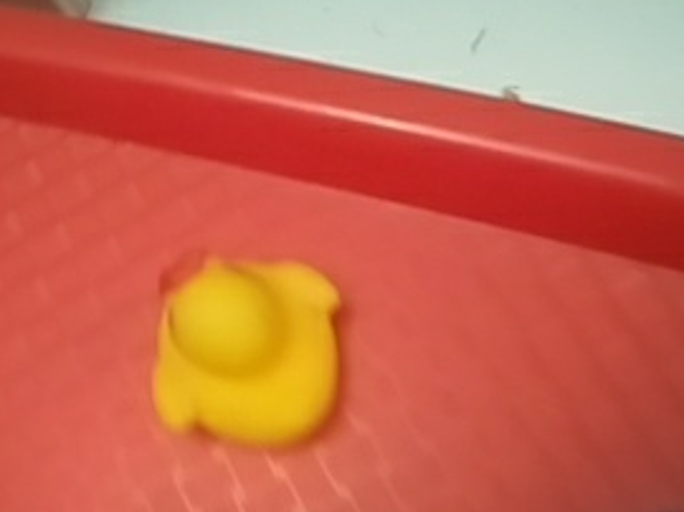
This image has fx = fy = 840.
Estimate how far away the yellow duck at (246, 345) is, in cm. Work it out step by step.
True size ~ 3.0 cm
Endpoints: (241, 441), (251, 264)
Size in the image = sqrt((251 - 241)**2 + (441 - 264)**2) = 177 px
Depth = focal length * true size / size in the image = 840 * 3.0 / 177 = 14.2 cm
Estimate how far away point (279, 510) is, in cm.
14.9
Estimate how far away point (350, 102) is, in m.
0.147
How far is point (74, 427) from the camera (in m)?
0.158
